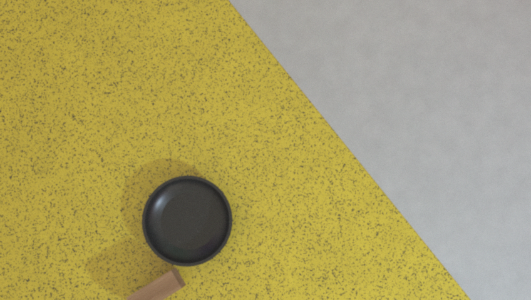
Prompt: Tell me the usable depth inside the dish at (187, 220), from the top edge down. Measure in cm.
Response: 2

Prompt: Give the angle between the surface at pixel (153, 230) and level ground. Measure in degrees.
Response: 39

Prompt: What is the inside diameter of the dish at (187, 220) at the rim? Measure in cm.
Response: 13

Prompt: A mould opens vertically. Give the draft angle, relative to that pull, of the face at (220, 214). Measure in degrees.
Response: 61

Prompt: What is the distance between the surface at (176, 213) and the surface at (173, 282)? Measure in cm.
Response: 11

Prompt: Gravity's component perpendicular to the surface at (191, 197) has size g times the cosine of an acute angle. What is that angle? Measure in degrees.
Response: 0

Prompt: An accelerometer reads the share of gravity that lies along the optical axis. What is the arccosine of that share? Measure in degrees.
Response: 7

